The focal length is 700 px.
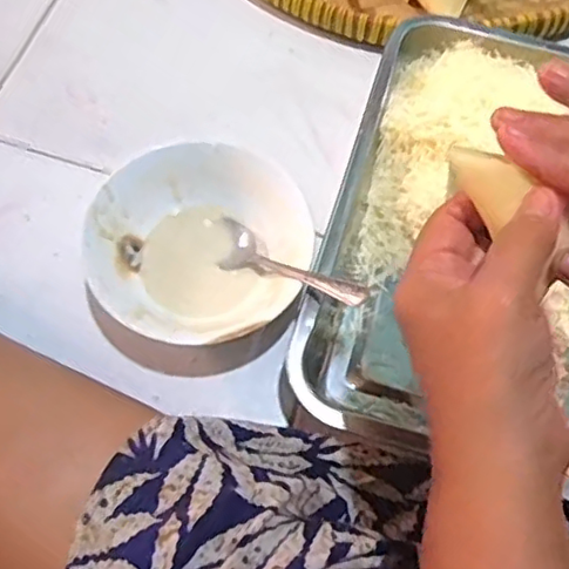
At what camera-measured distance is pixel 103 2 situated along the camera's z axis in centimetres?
59.2

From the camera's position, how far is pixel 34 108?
1.803ft

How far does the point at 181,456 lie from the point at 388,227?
0.226 metres

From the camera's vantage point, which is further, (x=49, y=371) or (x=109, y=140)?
(x=109, y=140)

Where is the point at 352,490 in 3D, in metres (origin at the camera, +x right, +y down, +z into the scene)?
(0.040, 0.122, 0.418)

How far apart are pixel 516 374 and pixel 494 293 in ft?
0.100

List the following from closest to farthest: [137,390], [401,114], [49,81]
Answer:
[137,390], [401,114], [49,81]

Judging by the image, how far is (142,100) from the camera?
1.851 ft

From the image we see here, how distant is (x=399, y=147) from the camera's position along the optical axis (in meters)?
0.512

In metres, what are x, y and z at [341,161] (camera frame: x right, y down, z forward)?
(0.043, -0.093, 0.527)

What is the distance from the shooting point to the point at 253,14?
60.9cm

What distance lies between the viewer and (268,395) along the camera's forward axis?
0.468 m

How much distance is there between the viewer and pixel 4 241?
49.8 cm

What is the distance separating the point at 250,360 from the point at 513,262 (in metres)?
0.248

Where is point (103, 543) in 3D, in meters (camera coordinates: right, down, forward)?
(-0.084, 0.120, 0.328)

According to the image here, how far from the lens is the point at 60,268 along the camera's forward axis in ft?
1.628

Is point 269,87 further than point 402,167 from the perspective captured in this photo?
Yes

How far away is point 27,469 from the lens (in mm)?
344

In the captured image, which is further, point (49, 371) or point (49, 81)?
point (49, 81)

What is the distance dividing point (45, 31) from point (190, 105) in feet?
0.455

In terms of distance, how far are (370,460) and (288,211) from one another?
0.172 meters

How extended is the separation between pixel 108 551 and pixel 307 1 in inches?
17.95

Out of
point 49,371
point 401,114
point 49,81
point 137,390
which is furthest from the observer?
point 49,81
